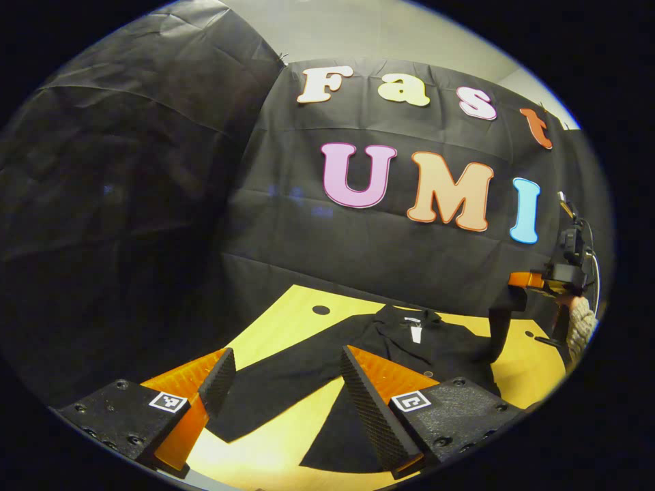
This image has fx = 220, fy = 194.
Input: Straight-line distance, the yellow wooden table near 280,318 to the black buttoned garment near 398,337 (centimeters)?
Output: Straight line: 31.2 centimeters.
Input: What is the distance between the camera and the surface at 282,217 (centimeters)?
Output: Looks like 92.9 centimeters.
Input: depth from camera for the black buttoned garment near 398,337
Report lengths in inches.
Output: I'd say 19.3 inches.
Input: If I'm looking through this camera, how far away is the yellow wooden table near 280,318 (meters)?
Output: I'd say 0.497 meters.
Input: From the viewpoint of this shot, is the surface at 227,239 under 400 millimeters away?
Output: No.
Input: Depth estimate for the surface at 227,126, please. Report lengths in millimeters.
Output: Close to 671 millimeters.
